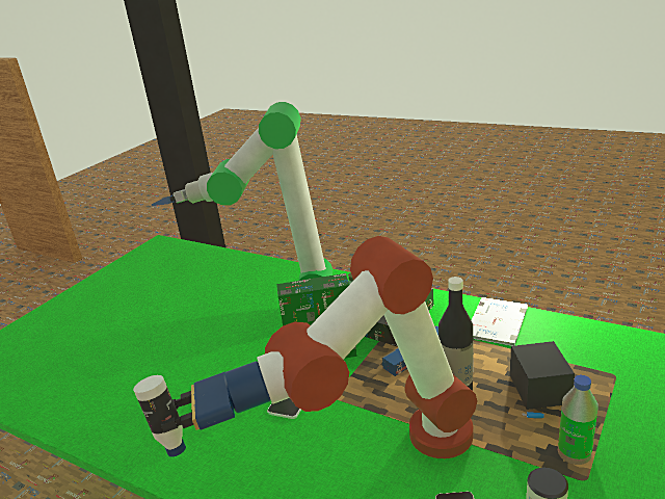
I'm wondering how far the book at (498, 320) is from pixel (288, 268). [m] 0.72 m
Is it the book at (498, 320) or the bottle at (578, 422) that's farther from the camera? the book
What is the depth value of the box at (540, 374)? [m] 1.31 m
Depth of pixel (494, 311) from the viewer? [m] 1.68 m
Please tell me the depth of pixel (288, 268) as seen from the camera. [m] 2.03 m
Between pixel (563, 333) and pixel (442, 444), which is further from where the shot was taken? pixel (563, 333)
